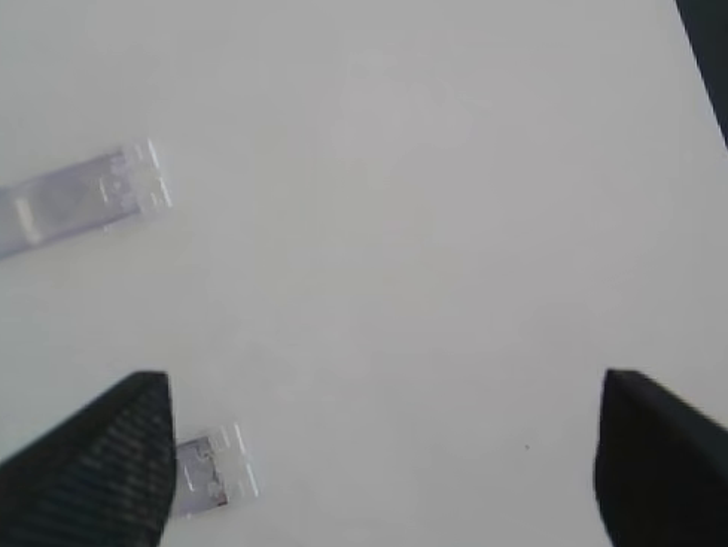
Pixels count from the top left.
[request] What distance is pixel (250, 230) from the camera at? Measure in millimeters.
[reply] 368 mm
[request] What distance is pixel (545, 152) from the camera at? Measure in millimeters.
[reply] 367 mm
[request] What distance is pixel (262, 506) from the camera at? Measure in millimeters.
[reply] 361 mm
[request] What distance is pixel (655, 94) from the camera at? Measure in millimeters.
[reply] 368 mm
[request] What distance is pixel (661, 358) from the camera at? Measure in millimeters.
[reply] 361 mm
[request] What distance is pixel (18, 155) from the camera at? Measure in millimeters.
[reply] 372 mm
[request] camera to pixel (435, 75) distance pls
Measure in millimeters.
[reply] 370 mm
